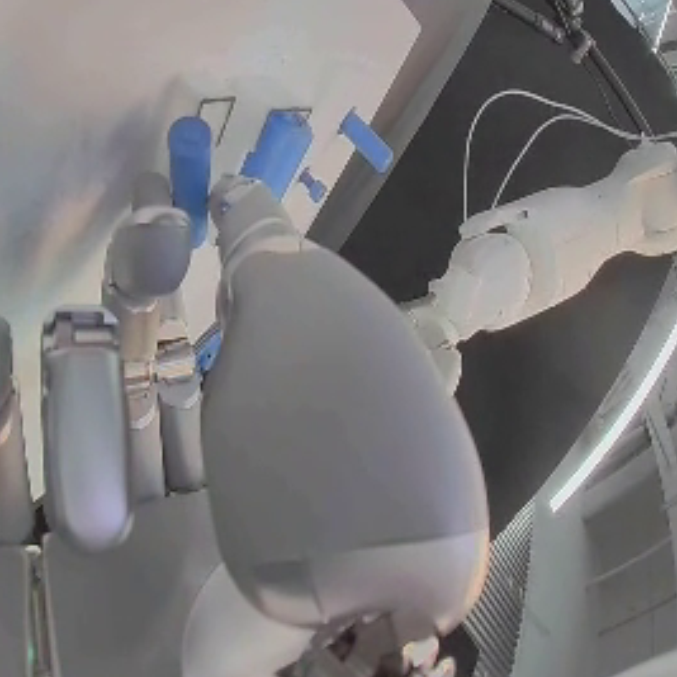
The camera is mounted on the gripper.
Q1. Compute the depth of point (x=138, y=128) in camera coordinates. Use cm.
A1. 9.0 centimetres

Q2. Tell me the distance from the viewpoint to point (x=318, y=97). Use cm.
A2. 18.8 centimetres

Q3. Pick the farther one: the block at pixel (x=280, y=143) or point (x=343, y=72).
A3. point (x=343, y=72)

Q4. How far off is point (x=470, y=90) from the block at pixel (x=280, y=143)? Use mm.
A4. 673 millimetres

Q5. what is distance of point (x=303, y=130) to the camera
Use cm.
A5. 13.9 centimetres

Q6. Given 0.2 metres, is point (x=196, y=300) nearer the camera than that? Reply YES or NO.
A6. NO

